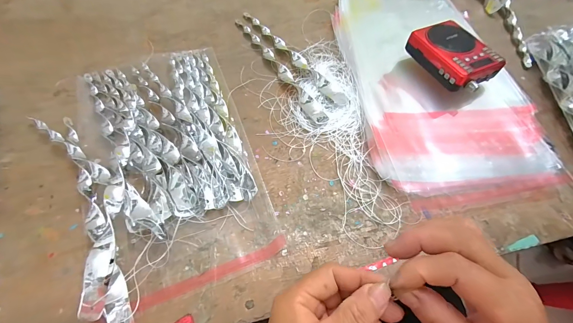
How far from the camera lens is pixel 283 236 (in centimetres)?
30.8

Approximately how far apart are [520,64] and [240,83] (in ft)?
1.630

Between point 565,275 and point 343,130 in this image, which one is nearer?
point 343,130

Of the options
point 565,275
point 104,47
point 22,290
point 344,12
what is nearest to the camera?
point 22,290

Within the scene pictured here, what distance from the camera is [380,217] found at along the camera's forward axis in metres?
0.323

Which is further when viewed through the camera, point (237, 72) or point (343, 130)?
point (237, 72)

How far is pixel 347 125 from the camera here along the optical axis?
1.279 ft

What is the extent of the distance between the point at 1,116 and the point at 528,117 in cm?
73.7

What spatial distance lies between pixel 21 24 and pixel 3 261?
45.8cm

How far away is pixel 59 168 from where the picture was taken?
13.76 inches

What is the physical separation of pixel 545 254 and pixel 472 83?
1.064 meters

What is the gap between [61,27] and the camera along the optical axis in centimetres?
49.5

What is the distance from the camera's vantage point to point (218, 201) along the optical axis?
0.320 metres

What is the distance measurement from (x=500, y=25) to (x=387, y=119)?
39.0 centimetres

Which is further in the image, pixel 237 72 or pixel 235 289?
pixel 237 72

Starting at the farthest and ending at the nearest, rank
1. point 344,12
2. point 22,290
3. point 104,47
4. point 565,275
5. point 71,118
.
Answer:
point 565,275 > point 344,12 > point 104,47 > point 71,118 > point 22,290

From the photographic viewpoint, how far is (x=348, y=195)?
0.336 metres

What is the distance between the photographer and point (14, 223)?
1.000ft

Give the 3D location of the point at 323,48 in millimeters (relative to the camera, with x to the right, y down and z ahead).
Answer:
(66, -204, 484)

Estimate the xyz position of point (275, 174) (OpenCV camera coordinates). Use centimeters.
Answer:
(-1.5, 1.7, 35.1)

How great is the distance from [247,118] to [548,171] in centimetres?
40.7

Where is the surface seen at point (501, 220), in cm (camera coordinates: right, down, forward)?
(26.1, 7.2, 32.5)

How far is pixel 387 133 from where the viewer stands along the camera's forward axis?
37.4 cm
